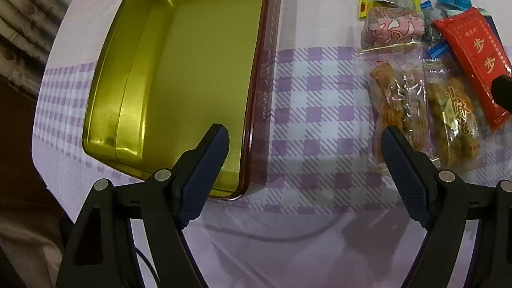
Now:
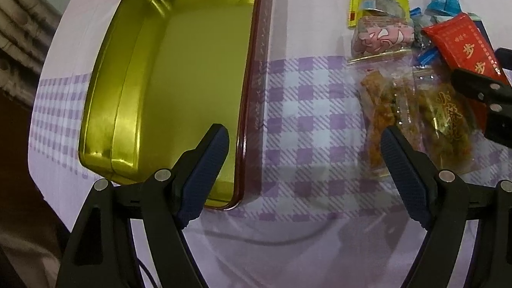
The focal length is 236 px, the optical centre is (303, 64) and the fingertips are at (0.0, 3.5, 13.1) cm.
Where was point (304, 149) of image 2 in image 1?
[311, 140]
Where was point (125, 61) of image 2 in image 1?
[131, 50]
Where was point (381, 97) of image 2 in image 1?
[390, 89]
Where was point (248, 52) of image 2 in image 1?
[258, 40]
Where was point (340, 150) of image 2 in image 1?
[348, 142]
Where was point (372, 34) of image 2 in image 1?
[382, 25]
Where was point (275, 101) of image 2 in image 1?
[283, 91]
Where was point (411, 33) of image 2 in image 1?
[422, 26]
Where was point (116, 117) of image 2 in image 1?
[121, 106]
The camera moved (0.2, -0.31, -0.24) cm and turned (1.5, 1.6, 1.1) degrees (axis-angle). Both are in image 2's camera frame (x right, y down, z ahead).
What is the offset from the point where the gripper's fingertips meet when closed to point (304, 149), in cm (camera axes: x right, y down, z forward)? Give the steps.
In image 1: (311, 140)
Lens distortion: small
Without the rotation = (311, 140) rotated by (-1.5, -1.6, -1.1) degrees = (306, 147)
Shift in x = 306 - 304 = 2 px, too small to triangulate
Estimated depth: about 17.5 cm
Right of the camera: about 0.0 cm
Down from the camera: about 6.6 cm
Offset = (right, down, depth) - fingertips = (0.0, 6.6, 17.5) - (0.0, 3.5, 13.1) = (0.0, 3.1, 4.4) cm
Between the fingers? no
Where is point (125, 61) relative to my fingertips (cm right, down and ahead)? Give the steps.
In image 1: (131, 50)
Lens distortion: too large to triangulate
Estimated depth: about 21.4 cm
Right of the camera: about -20.5 cm
Down from the camera: about -0.3 cm
Offset = (right, down, depth) - fingertips = (-20.5, -0.3, 21.4) - (0.0, 3.5, 13.1) = (-20.5, -3.8, 8.3) cm
Between the fingers? no
